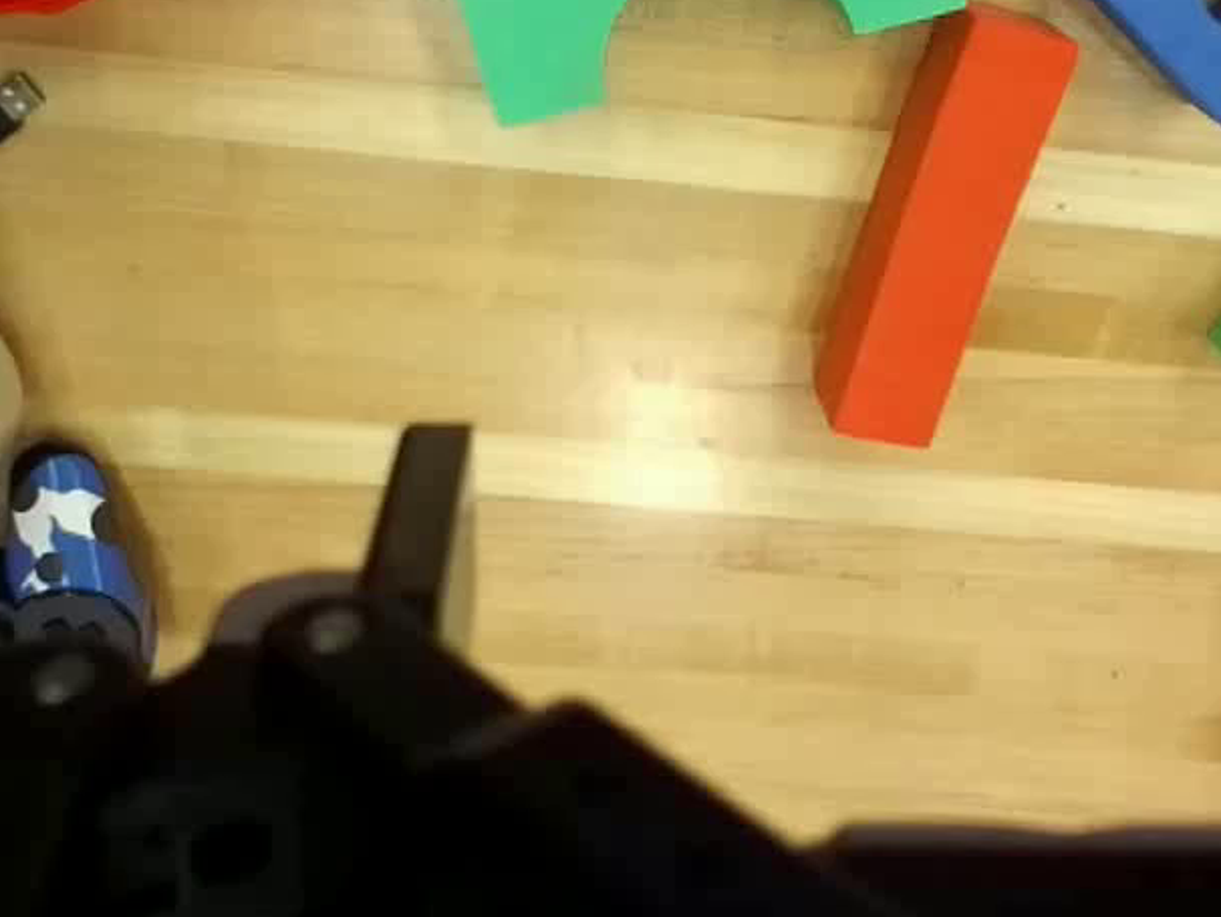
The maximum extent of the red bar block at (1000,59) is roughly fifteen centimetres.
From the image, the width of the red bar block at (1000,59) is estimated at four centimetres.
